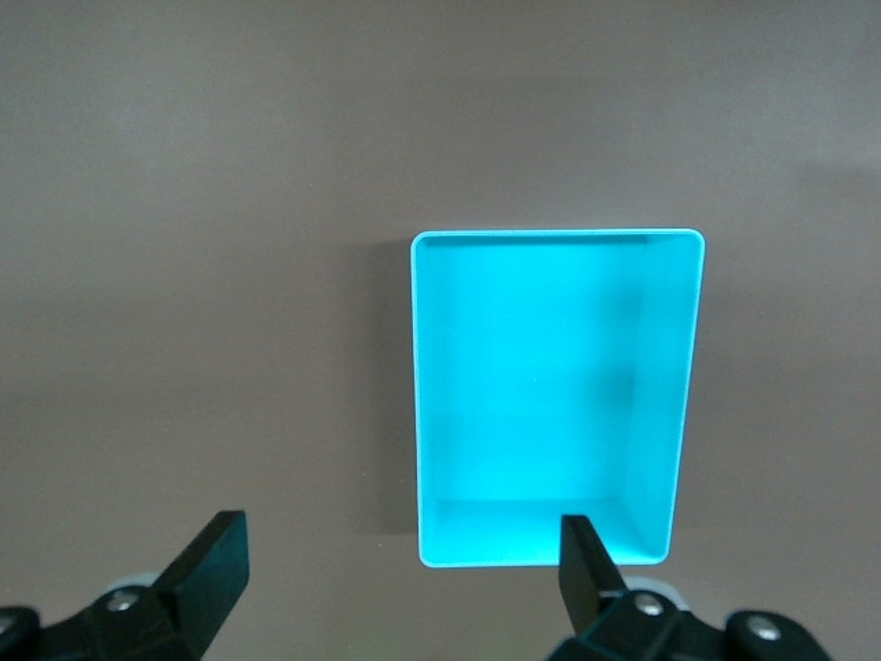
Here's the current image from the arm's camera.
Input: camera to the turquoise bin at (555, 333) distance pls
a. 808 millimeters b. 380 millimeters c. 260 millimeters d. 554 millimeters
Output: d.
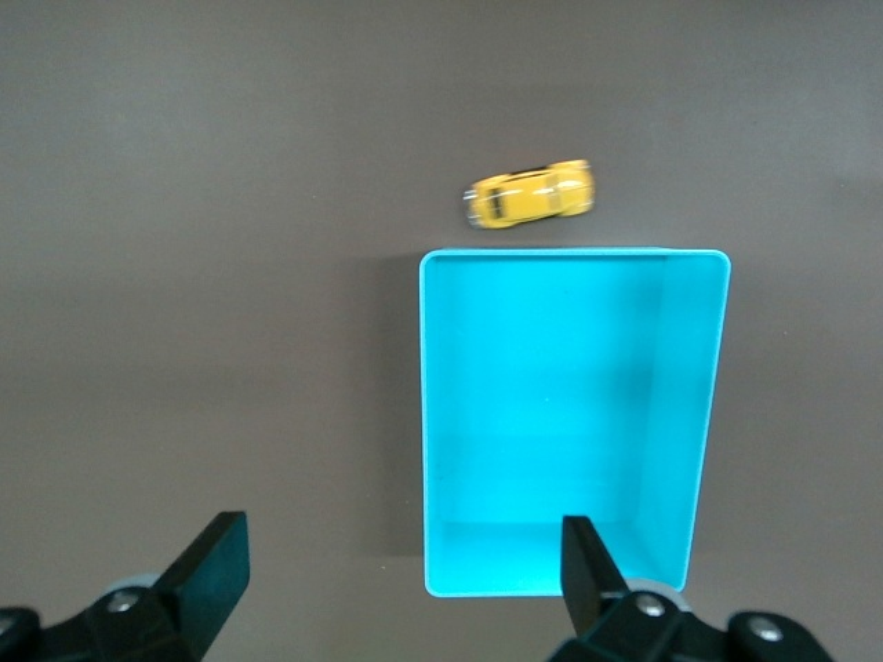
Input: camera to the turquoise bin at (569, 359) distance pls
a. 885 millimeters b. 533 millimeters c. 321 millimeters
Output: b.
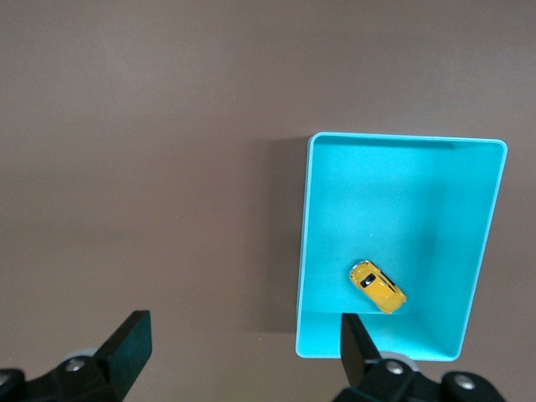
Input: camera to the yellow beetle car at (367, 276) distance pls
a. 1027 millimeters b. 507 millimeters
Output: b.
